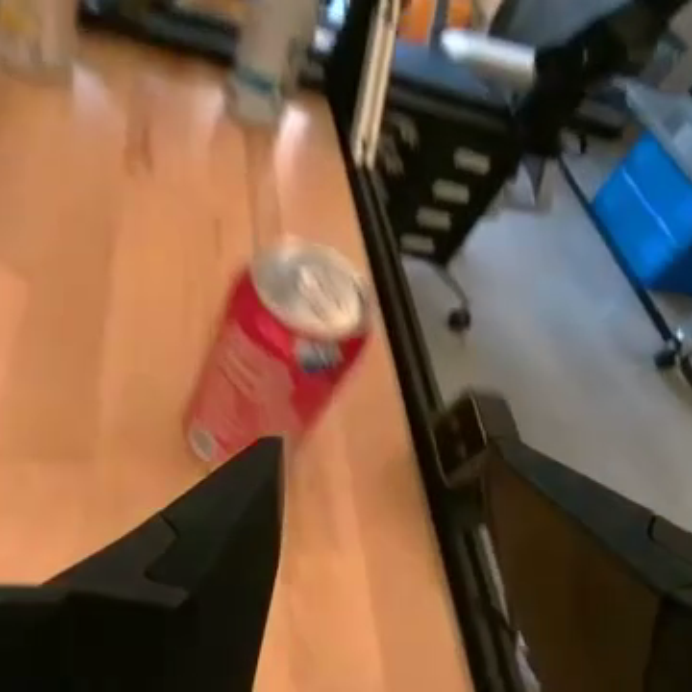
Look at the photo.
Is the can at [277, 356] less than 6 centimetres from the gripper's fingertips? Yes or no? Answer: No.
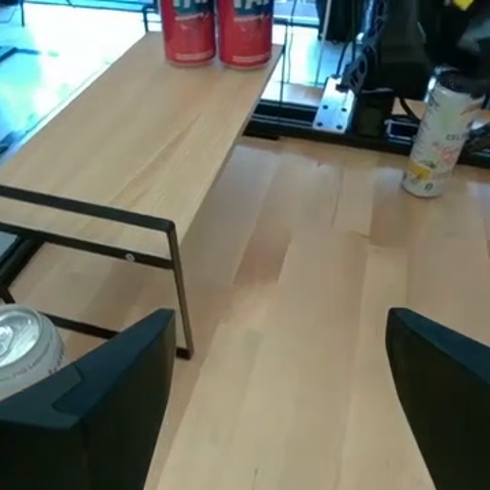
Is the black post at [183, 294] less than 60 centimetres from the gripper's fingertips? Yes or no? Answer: Yes.
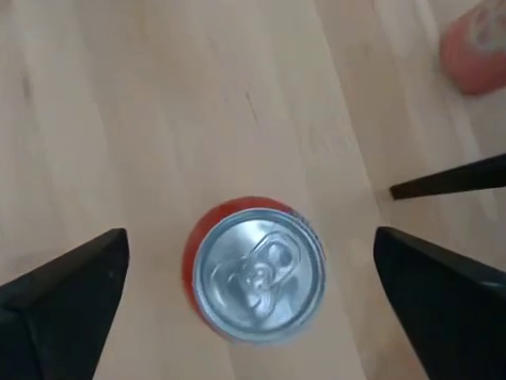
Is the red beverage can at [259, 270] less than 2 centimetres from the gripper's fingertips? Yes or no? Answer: No.
